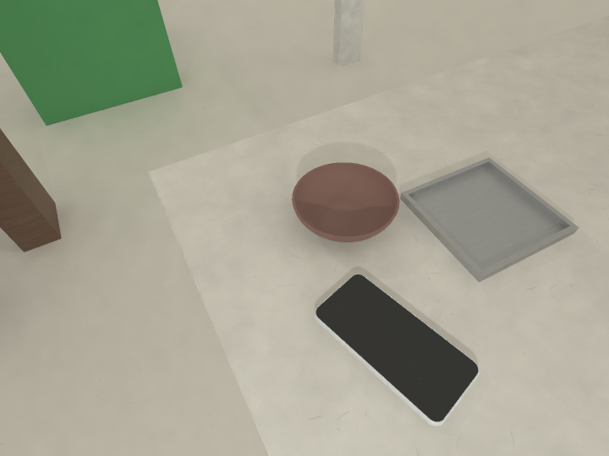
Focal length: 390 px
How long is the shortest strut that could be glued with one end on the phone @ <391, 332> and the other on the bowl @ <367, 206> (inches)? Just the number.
1.5

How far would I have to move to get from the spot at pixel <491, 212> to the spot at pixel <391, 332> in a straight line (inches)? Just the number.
9.0

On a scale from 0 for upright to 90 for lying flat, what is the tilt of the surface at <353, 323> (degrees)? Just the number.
90

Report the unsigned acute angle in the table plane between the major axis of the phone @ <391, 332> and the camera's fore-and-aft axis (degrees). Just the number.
42

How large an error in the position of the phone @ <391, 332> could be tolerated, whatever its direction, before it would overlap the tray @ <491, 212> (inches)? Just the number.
3.5

